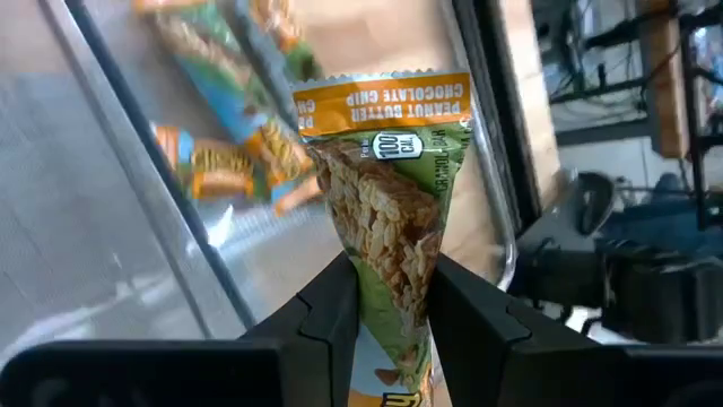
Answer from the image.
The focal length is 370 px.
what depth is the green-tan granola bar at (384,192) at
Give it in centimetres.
7.9
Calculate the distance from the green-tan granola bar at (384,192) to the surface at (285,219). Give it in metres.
0.157
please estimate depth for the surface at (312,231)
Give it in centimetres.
23.9
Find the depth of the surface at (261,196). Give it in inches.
7.6
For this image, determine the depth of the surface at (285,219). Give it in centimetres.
22.6
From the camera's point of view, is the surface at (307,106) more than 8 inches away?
No
